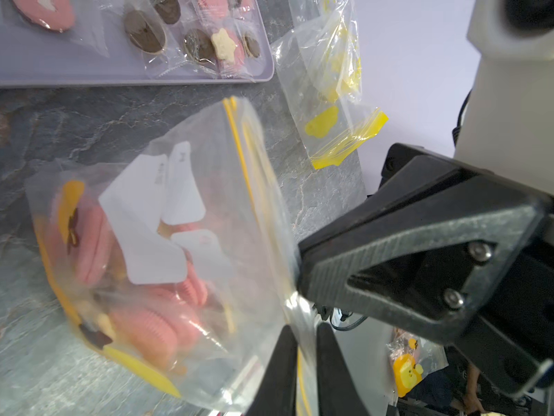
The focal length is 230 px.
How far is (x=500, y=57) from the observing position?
0.067 meters

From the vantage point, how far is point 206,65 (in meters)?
0.268

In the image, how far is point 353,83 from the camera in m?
0.376

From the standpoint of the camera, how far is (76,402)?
18.2 centimetres

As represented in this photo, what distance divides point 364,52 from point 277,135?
0.386 meters

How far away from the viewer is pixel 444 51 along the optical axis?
48.2 centimetres

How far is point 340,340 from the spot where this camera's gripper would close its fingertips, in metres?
0.442

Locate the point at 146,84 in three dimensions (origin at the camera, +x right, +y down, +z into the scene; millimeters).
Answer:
(-115, -103, 222)

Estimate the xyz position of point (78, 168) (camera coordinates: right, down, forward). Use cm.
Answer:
(-14.6, -2.8, 19.2)

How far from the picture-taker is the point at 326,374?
0.062 metres

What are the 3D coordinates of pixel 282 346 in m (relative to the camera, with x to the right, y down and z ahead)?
(0.002, 0.043, 0.078)

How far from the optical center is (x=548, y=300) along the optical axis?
0.065m

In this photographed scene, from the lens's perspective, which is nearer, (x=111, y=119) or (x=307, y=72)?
(x=111, y=119)

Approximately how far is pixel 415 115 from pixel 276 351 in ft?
2.098

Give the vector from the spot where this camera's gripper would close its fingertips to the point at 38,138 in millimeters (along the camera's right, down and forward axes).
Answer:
(-172, -94, 83)

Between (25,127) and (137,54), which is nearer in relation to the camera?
(25,127)

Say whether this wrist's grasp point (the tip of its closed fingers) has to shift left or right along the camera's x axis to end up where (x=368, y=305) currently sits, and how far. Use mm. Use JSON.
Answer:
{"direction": "right", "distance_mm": 21}

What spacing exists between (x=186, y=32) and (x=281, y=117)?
16.8cm

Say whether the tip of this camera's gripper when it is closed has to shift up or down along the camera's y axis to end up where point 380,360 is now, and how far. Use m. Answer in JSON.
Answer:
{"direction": "down", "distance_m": 0.345}

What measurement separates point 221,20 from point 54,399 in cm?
34.1

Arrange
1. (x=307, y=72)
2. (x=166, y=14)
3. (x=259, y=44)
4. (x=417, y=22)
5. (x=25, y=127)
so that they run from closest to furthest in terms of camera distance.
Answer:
(x=25, y=127), (x=166, y=14), (x=259, y=44), (x=307, y=72), (x=417, y=22)

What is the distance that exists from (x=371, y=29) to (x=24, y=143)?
0.649m

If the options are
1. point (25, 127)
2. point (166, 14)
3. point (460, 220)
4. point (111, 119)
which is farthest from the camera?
point (166, 14)

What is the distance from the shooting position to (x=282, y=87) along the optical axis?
0.385 meters

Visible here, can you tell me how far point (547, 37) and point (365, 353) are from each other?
2.099 feet

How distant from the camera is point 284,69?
0.373 meters

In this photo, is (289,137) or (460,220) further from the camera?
(289,137)
